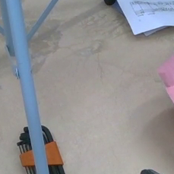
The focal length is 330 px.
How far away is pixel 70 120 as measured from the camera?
435mm

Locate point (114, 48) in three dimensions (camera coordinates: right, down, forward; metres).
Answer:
(0.042, -0.057, 0.518)

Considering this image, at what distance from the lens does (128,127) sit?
437mm

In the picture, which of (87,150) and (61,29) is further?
(61,29)

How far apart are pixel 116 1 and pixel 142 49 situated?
11.3cm

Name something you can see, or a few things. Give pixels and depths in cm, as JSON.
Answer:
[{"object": "orange holder", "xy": [55, 153], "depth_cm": 38.9}, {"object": "light-blue tripod", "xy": [25, 81], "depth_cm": 31.0}]

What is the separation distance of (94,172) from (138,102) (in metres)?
0.123

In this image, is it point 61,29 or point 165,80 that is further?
point 61,29

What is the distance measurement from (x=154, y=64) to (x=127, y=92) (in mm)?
70

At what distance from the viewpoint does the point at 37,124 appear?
0.326m

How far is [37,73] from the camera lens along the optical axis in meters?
0.477

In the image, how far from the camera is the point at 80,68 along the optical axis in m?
0.490

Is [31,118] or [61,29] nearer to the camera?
[31,118]

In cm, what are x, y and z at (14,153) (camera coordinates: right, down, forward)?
(-9.1, 8.3, 39.8)

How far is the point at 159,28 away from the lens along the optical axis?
0.543 metres

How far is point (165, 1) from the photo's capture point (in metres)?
0.585

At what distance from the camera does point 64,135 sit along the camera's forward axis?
0.420 metres
